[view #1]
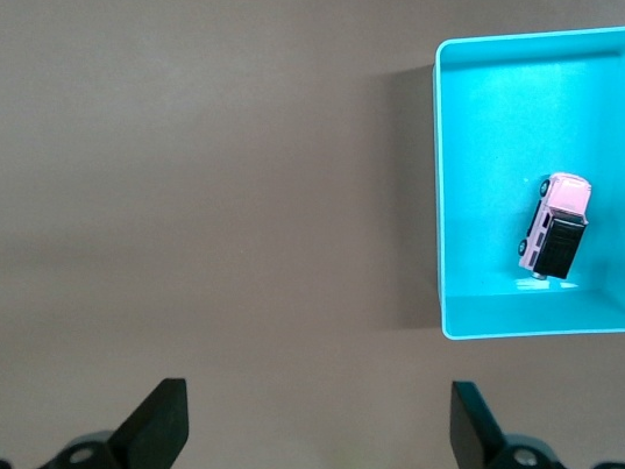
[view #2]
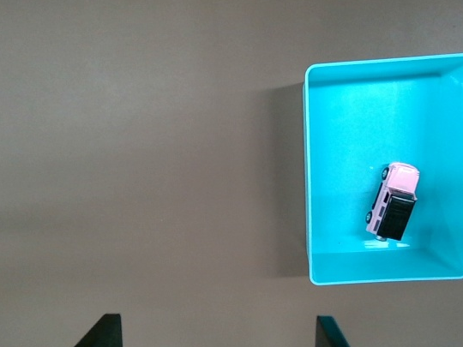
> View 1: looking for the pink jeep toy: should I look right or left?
right
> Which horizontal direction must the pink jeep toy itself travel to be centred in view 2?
left
